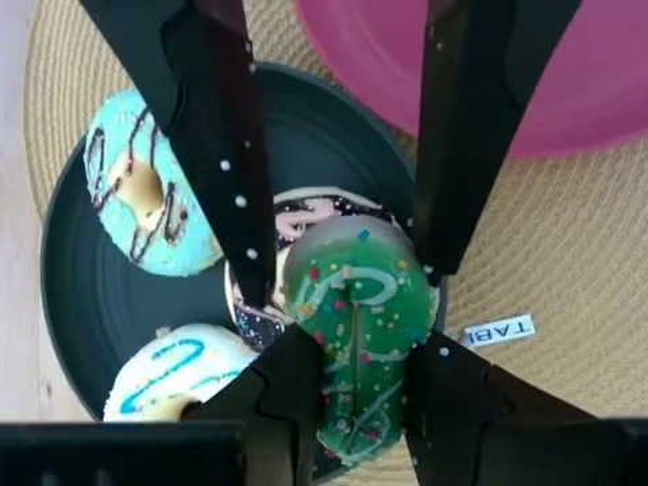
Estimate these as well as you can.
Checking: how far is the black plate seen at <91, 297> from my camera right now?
About 22 cm.
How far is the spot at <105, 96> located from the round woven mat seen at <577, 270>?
About 25 cm.
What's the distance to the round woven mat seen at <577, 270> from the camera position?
About 19 cm.
